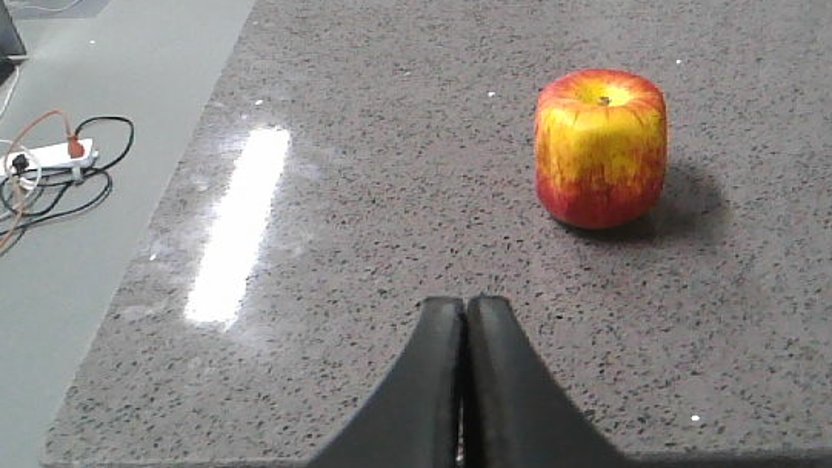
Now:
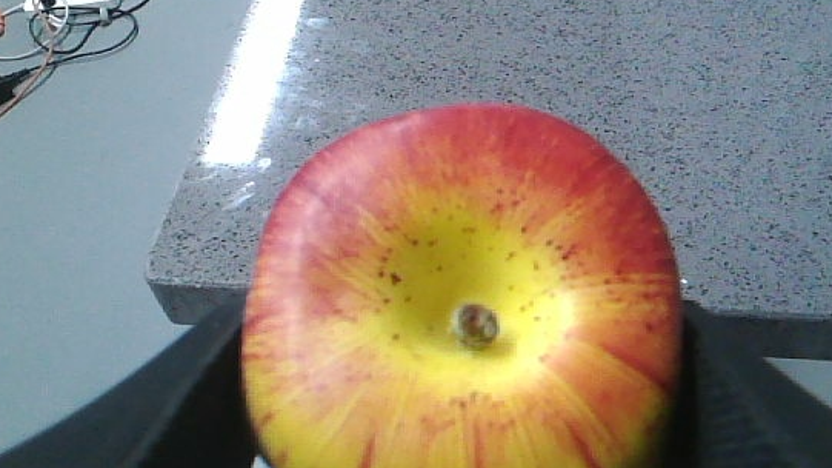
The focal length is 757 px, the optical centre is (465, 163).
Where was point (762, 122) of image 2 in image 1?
[760, 222]
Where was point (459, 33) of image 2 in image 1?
[418, 149]
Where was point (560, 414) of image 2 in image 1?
moved
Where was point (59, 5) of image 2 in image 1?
[31, 167]
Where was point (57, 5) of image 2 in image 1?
[30, 167]
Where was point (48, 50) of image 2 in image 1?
[17, 213]
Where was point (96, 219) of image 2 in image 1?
[60, 389]
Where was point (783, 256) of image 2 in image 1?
[809, 378]
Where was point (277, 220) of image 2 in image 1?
moved
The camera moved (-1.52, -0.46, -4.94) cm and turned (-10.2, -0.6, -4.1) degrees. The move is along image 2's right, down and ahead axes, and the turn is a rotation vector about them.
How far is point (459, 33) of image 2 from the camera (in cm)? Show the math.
In image 1: (418, 149)
Lens distortion: small
Corrected for the turn = (418, 149) rotated by (10.2, 0.6, 4.1) degrees = (431, 9)
Parallax in x = 431 − 459 = -28 px
Pixels from centre = 431 − 465 = -34 px
Depth = (focal length × move right − pixels from centre × move ahead) / parallax = (757 × (-1.52) − (-34) × (-4.94)) / (-28) = (-1150.64 − 167.96) / (-28) = -1318.6 / (-28) = 47.1 cm
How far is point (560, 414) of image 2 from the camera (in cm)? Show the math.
In image 1: it moved, so can't triangulate
Estimated depth ≈ 9.5 cm
